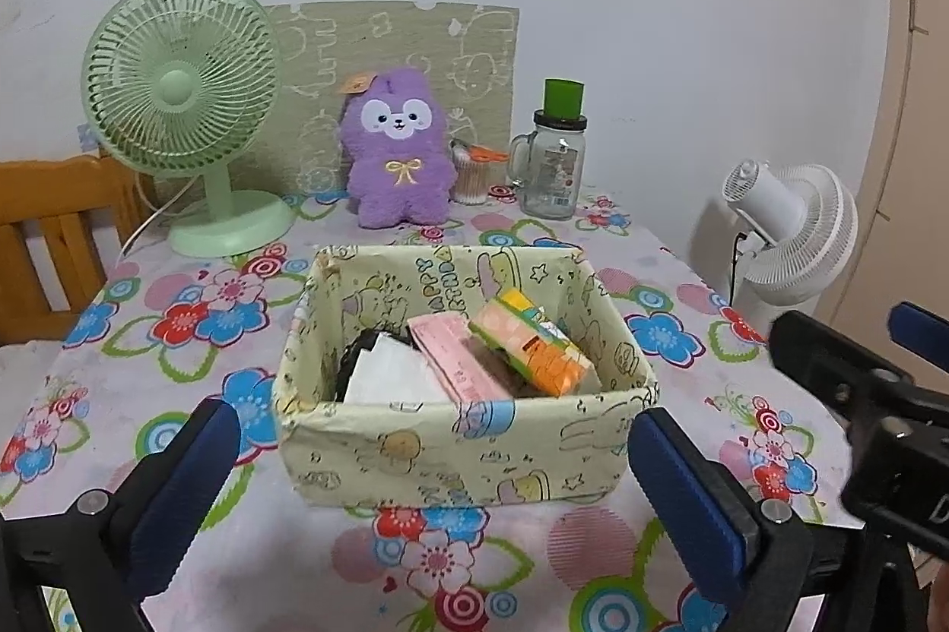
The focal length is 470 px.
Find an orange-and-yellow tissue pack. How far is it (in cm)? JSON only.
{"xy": [528, 347], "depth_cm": 23.6}
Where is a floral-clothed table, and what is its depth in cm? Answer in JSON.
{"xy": [503, 613], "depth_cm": 19.7}
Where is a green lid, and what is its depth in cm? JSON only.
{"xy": [563, 99], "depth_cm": 54.8}
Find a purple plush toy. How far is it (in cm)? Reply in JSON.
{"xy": [401, 159], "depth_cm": 56.0}
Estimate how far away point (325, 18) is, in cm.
56.5
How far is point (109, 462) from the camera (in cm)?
25.6
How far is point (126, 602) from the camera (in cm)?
4.4
